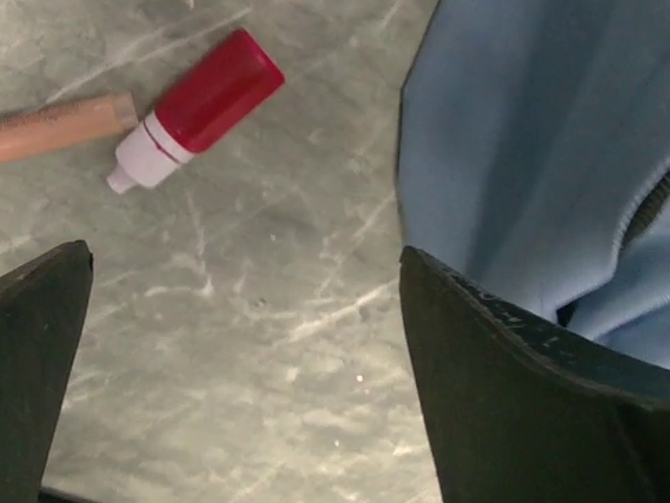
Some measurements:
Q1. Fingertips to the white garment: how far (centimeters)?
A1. The camera can't see the white garment from here.

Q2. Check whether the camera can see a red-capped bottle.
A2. yes

